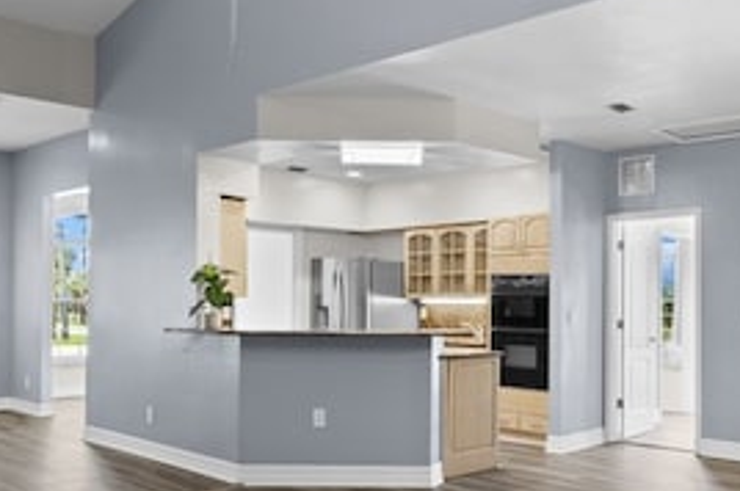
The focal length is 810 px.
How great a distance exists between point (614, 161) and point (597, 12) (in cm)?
372

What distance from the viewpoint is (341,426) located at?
5.54 metres

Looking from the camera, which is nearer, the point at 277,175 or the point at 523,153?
the point at 523,153

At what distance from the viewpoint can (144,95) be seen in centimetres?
696

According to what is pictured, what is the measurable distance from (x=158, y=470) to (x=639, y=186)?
186 inches

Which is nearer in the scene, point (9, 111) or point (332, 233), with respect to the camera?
point (9, 111)

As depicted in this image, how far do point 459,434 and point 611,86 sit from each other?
8.58ft

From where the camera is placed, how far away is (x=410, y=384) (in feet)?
18.1

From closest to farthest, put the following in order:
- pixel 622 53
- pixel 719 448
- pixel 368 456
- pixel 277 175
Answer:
pixel 622 53 < pixel 368 456 < pixel 719 448 < pixel 277 175

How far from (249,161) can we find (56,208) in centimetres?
373

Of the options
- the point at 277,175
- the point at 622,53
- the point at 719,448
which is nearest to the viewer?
the point at 622,53

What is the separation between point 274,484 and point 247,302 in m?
3.16

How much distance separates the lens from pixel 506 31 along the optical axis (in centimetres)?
426

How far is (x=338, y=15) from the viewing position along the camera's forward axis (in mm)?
5160

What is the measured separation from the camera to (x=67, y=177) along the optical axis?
28.5ft

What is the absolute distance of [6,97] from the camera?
7101 millimetres

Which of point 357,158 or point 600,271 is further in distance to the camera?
point 600,271

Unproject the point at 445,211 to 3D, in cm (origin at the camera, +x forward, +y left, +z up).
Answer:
(837, -79, 34)

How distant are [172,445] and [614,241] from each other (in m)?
4.26

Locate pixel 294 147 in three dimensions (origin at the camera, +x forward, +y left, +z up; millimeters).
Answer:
(5955, 546, 698)

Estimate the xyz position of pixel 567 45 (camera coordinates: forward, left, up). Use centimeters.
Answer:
(445, -107, 107)

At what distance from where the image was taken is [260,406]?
5601mm

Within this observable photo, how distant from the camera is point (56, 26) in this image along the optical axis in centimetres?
726
